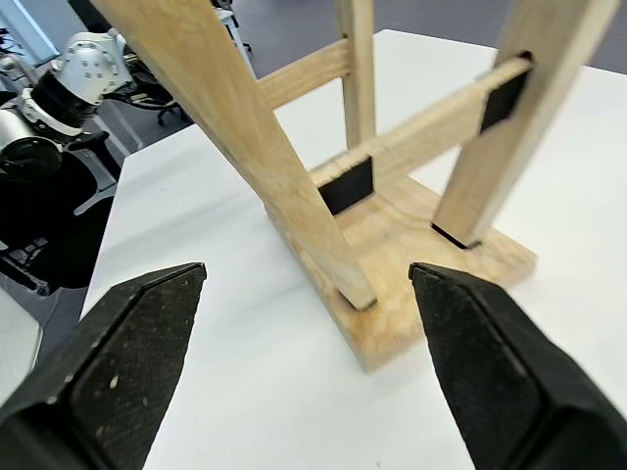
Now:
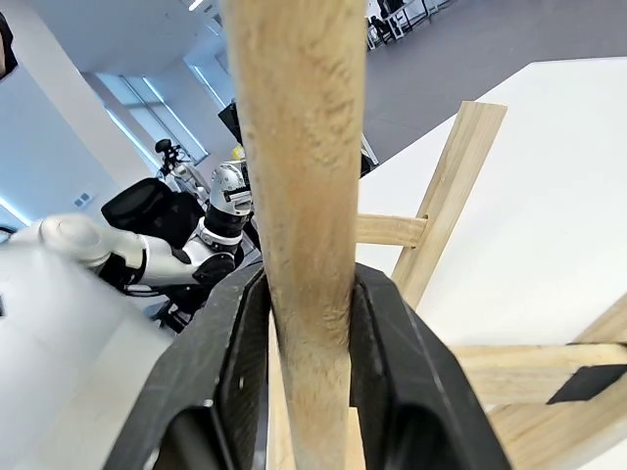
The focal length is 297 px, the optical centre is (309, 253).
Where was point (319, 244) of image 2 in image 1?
moved
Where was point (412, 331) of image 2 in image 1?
on the gripper
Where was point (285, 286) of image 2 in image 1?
moved
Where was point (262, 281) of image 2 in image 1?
on the gripper
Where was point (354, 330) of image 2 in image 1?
on the gripper
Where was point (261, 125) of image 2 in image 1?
moved
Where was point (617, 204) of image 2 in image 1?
hidden
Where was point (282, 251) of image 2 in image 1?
moved
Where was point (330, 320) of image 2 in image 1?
moved
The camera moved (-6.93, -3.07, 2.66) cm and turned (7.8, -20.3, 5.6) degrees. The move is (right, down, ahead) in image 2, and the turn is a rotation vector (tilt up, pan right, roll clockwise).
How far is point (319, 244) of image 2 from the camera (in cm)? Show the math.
In image 1: it moved, so can't triangulate
Estimated depth ≈ 6.8 cm
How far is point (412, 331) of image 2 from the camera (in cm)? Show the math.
In image 1: it moves with the camera, so can't triangulate
Estimated depth ≈ 6.3 cm
